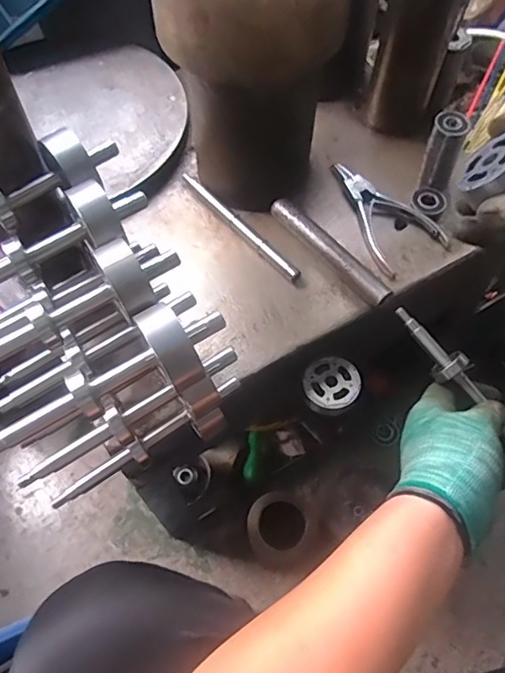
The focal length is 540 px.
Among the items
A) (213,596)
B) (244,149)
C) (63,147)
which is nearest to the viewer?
(63,147)

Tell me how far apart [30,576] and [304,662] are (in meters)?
0.64

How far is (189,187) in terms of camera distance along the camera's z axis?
549mm

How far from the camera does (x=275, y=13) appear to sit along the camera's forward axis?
1.165 feet

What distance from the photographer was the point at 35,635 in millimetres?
325

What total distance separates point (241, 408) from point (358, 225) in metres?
0.41

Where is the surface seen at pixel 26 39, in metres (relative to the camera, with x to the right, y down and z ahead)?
(-0.246, -0.322, 0.592)

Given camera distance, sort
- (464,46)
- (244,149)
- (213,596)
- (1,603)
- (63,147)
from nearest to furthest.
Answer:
(63,147) < (213,596) < (244,149) < (464,46) < (1,603)

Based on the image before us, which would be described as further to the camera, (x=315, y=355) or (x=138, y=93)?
(x=315, y=355)

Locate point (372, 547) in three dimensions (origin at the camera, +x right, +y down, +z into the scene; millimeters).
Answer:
(74, 132, 334)

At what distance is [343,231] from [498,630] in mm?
613

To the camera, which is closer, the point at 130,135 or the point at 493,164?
the point at 493,164

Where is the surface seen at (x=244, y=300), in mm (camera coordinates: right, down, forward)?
(-8, -32, 490)

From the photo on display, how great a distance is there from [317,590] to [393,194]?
0.40 meters

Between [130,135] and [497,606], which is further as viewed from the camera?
[497,606]

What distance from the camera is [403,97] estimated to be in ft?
1.85

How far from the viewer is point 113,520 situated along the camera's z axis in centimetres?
81.0

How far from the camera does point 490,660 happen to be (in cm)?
73.0

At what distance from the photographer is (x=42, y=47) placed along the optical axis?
0.60 meters

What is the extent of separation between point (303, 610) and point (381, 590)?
1.84 inches

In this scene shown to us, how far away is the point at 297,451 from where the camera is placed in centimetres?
84.8

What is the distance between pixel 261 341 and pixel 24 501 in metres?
0.57

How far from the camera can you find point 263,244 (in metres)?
0.50
